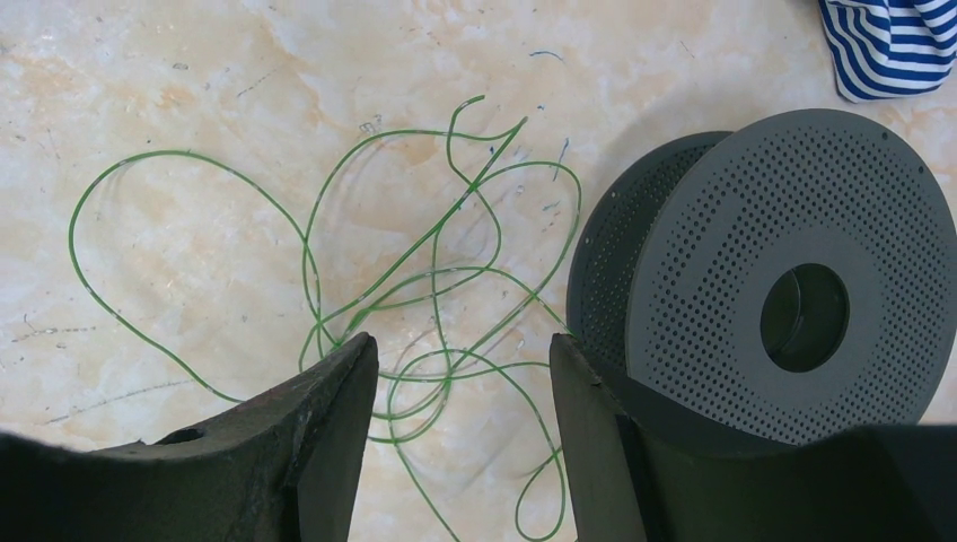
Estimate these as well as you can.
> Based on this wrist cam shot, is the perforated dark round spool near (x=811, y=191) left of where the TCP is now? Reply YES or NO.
NO
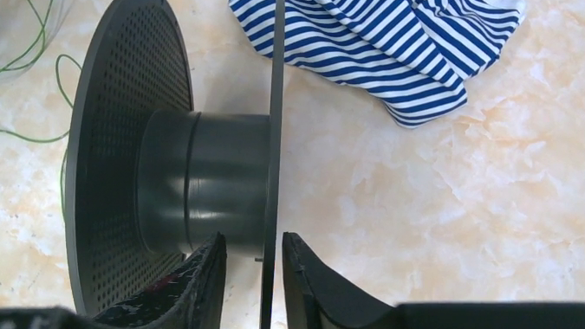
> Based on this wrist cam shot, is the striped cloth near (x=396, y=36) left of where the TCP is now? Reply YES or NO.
NO
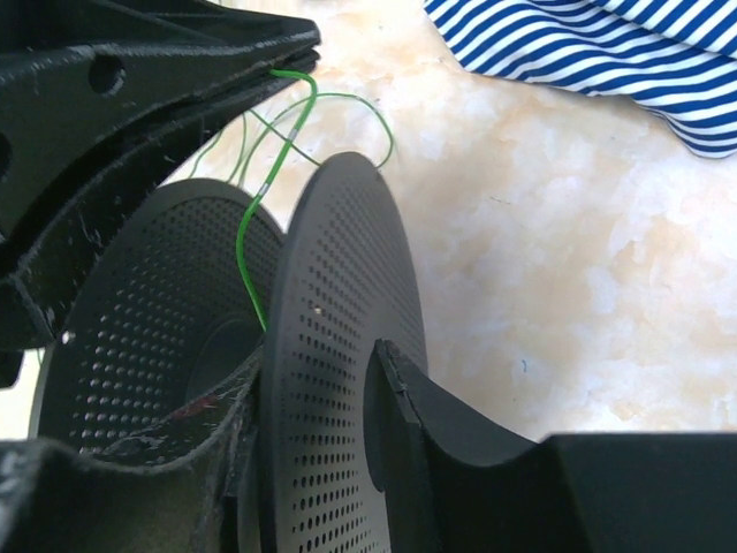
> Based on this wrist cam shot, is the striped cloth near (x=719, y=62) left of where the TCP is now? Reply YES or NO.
NO
